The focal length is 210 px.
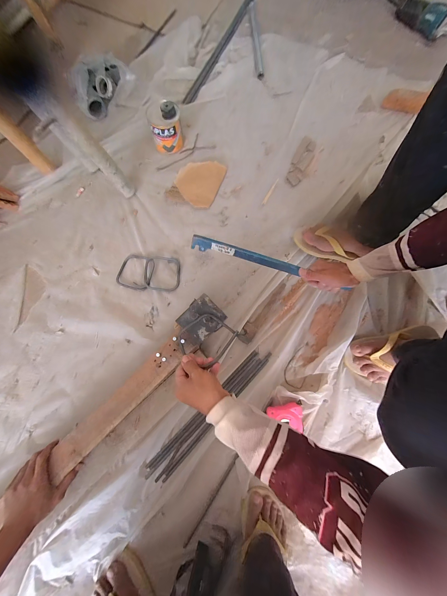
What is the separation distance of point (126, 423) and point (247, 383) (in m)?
0.30

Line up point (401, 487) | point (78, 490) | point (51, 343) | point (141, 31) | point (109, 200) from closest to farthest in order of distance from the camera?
point (401, 487) → point (78, 490) → point (51, 343) → point (109, 200) → point (141, 31)

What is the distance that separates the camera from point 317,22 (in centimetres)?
76.0

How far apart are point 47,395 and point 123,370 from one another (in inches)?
8.06

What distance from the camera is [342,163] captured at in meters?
0.68

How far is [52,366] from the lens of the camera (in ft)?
1.80

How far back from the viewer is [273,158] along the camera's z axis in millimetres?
689

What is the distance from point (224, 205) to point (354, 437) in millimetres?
732

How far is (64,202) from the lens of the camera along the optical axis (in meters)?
0.64

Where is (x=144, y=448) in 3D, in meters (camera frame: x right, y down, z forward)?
(-0.191, 0.363, 0.506)

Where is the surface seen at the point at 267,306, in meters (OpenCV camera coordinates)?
(0.124, 0.023, 0.591)

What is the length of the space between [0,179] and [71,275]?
351 millimetres

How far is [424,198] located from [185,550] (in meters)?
0.92

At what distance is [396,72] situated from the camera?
78.2 centimetres

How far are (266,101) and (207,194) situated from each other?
1.450 ft

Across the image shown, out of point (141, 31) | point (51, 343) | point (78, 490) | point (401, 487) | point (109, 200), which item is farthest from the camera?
point (141, 31)

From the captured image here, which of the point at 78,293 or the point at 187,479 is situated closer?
the point at 187,479

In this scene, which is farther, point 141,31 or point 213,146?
point 141,31

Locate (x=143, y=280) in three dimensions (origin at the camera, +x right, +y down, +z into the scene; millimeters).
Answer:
(-228, -49, 596)

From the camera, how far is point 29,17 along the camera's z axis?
59.8 centimetres

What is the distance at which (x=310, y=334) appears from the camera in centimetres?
58.4

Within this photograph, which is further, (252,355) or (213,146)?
(213,146)

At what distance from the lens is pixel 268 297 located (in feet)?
1.94
